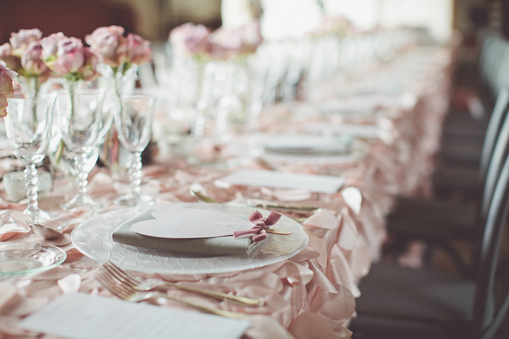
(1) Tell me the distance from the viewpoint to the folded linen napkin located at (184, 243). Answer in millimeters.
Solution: 970 mm.
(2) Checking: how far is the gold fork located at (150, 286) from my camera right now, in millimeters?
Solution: 914 mm.
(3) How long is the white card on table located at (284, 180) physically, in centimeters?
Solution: 23.0 cm.
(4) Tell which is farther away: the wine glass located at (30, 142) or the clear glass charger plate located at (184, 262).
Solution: The wine glass.
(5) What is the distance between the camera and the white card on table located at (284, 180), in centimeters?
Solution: 143.3 cm.
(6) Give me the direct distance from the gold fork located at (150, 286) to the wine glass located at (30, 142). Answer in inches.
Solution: 13.5 in.
